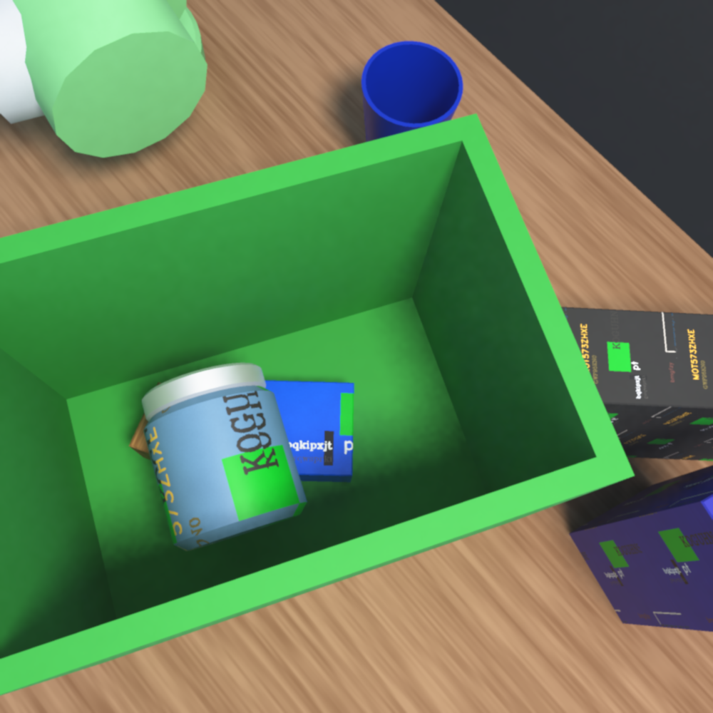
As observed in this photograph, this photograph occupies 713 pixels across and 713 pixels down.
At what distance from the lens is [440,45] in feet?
2.217

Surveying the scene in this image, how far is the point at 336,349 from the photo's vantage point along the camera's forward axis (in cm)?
58.1

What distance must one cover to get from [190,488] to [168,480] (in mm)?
18

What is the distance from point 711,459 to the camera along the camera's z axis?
1.857 feet

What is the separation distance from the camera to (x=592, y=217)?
24.82 inches

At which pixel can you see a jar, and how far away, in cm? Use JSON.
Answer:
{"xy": [220, 455], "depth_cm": 42.6}

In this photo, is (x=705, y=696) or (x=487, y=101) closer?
(x=705, y=696)

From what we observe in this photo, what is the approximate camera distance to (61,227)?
1.198 feet

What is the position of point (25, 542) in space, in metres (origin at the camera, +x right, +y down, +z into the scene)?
(-0.171, 0.096, 0.388)

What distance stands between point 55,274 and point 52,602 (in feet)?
0.571

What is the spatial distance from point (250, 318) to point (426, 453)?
164mm

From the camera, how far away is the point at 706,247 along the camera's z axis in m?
0.981

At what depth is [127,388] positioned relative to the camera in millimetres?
564

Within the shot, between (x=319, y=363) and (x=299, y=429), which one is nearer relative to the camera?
(x=299, y=429)

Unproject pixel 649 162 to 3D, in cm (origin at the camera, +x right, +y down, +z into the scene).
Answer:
(37.4, -24.7, 96.2)

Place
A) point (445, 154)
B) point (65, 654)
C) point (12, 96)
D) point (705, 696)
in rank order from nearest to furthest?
point (65, 654) → point (445, 154) → point (12, 96) → point (705, 696)

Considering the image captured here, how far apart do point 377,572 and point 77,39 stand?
1.297ft

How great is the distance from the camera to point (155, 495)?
542 mm
